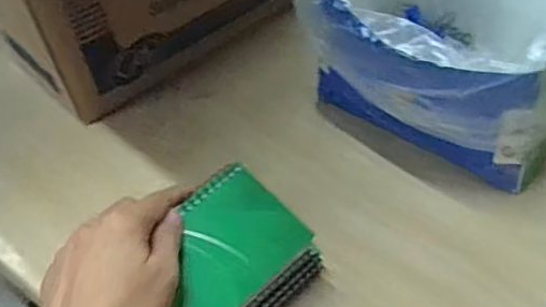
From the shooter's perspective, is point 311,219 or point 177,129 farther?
point 177,129

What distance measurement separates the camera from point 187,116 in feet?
2.053

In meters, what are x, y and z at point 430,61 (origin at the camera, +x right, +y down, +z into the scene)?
(0.113, -0.066, 0.437)

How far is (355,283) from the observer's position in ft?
1.598

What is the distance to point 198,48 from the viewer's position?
2.156ft

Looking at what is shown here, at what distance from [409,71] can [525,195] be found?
0.557 feet

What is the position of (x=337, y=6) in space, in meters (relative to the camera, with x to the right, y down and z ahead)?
(0.050, -0.113, 0.482)

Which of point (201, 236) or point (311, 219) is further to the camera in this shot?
point (311, 219)

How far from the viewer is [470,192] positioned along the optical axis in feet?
1.749

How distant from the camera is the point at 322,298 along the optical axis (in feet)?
1.586

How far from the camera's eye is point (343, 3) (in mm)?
483

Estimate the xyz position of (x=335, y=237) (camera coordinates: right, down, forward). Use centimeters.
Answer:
(5.2, 7.0, 51.8)

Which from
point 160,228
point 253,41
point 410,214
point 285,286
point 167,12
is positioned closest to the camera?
point 160,228

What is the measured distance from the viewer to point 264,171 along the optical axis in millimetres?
577

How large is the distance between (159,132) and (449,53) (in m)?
0.303

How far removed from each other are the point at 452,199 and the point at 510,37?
0.196 m

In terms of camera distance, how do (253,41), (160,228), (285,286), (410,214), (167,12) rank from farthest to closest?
(253,41), (167,12), (410,214), (285,286), (160,228)

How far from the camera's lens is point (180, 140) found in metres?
0.614

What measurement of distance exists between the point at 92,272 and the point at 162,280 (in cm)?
3.9

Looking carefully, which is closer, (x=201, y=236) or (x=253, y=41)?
(x=201, y=236)

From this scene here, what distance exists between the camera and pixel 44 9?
1.755 ft

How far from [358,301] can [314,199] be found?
10.6cm

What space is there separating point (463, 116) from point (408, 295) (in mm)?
144
